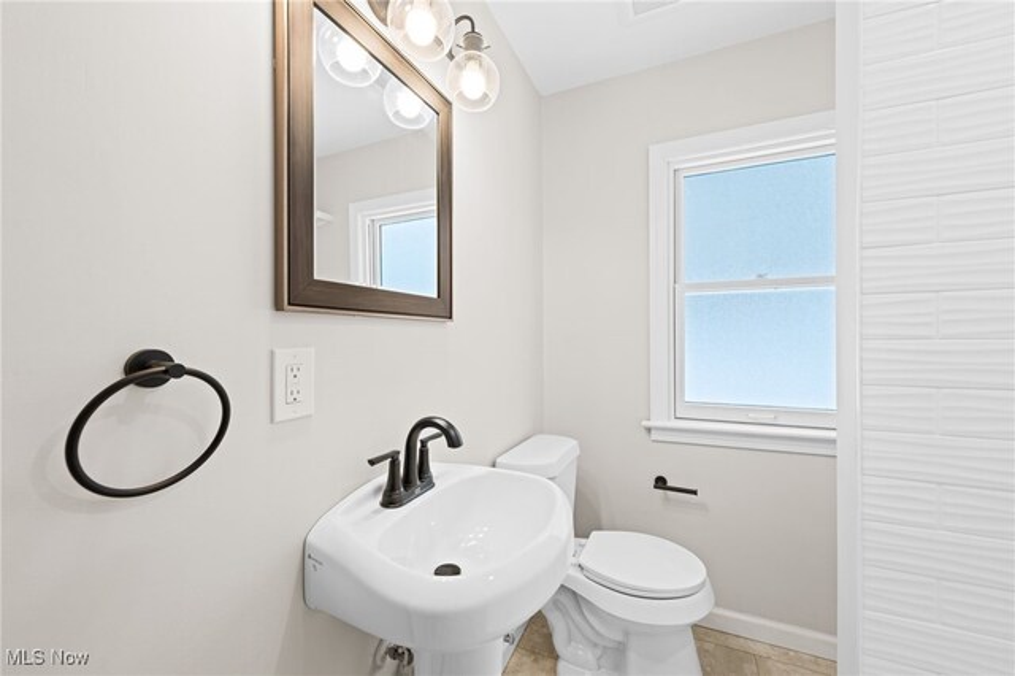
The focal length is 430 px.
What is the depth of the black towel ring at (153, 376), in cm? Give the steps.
Endpoints: (202, 370), (88, 492)
Physical size ≈ 20.5 cm
Size in the image = √((202 − 88)² + (492 − 370)²) = 167 px
Distance = focal length × physical size ÷ size in the image = 430 × 20.5 ÷ 167 = 52.8 cm
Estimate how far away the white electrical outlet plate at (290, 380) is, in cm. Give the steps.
Endpoints: (292, 347), (292, 420)
Physical size ≈ 12.9 cm
Size in the image = 420 − 347 = 73 px
Distance = focal length × physical size ÷ size in the image = 430 × 12.9 ÷ 73 = 76.0 cm
